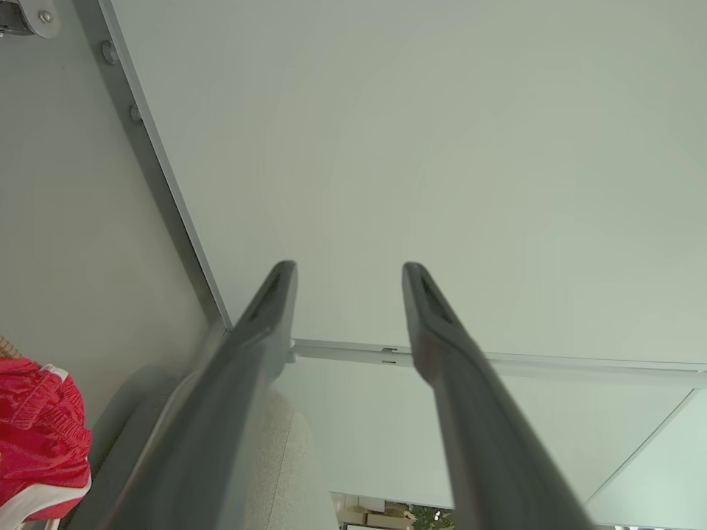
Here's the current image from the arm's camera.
(1) Is it more than 27 cm from the camera to the surface at (513, 144)? Reply YES or NO.
Solution: YES.
(2) Find the depth of the surface at (605, 503). [cm] Digits only.
Solution: 132.4
(3) How far apart, point to point, are the surface at (484, 55) and the surface at (592, 389)? [cm] Digits only.
Solution: 84.4
(4) I want the depth gap: how far behind the surface at (22, 269) is the surface at (544, 211)? [cm] Digits only.
Solution: 16.0
(5) Say whether the surface at (592, 389) is located less than 160 cm from the camera that shot this. Reply YES or NO.
Solution: YES.
(6) Give an estimate of the distance between the surface at (22, 269) and the surface at (544, 211). [cm] Digits only.
Solution: 79.8
(7) Depth estimate for the surface at (484, 55), please. [cm] Digits only.
Solution: 47.1
(8) Say the depth of the surface at (364, 400). [cm] Digits only.
Solution: 107.6
